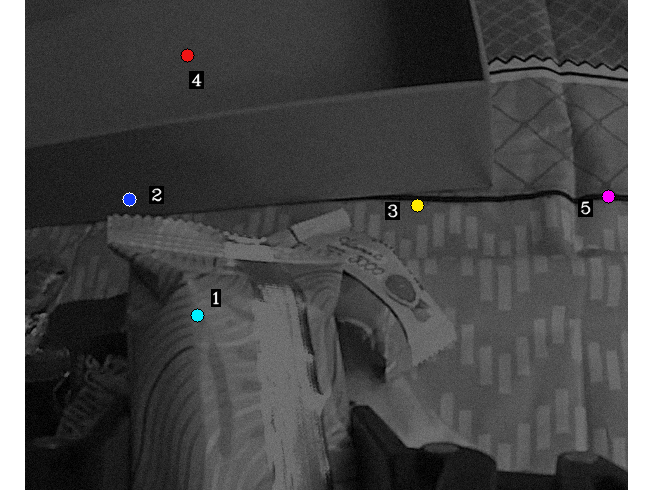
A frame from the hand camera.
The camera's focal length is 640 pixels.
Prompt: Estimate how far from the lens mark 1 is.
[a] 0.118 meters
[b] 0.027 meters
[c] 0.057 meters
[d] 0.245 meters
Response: a

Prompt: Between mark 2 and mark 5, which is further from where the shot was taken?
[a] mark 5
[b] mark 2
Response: b

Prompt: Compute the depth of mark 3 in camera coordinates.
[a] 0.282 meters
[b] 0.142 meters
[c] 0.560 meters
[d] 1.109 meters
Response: a

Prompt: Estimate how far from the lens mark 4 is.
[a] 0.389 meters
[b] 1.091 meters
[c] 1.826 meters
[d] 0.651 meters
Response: a

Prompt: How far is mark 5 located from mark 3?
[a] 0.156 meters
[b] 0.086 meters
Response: b

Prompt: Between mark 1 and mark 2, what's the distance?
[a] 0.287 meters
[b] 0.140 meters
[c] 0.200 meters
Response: c

